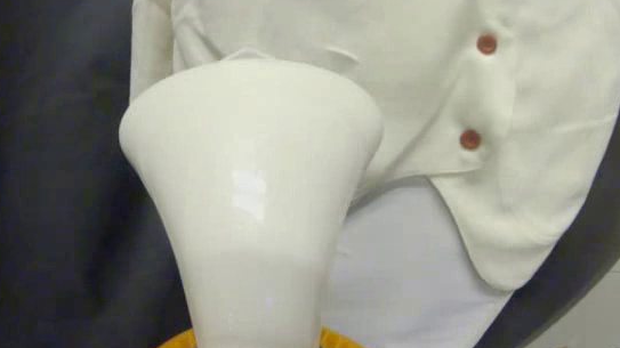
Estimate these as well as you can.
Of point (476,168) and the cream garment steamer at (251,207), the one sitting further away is point (476,168).
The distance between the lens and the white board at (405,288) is 29.9 cm.
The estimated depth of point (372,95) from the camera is 23.3 cm.
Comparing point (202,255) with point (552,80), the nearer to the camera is point (202,255).
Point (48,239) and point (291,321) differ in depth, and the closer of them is point (291,321).
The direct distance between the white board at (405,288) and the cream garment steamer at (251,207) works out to 24.1 cm.
